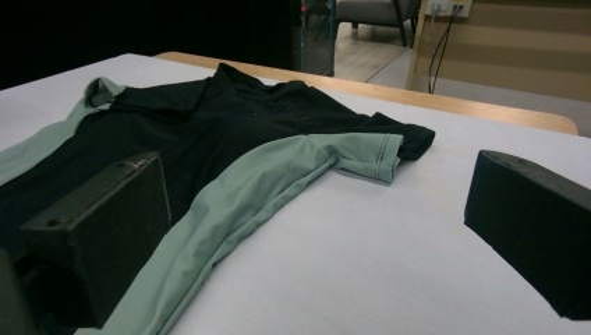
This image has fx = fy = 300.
Which is nearest the camera out of the spot at (114, 92) and the spot at (255, 164)? spot at (255, 164)
Please determine how far apart the shirt near (230, 133) and the spot at (232, 155) are. I need it in mm. A rough figure will do. Number only. 26
Work out how far the shirt near (230, 133) is from the camera's viewpoint. I need it in mm. A rough figure will do. Number only. 288
Can you measure the spot at (70, 154) to the spot at (255, 164), in mm? A rough figure will do. Number only. 191
What's the distance from my viewpoint to the spot at (232, 155), in mm? A rough figure will do. Number only. 275
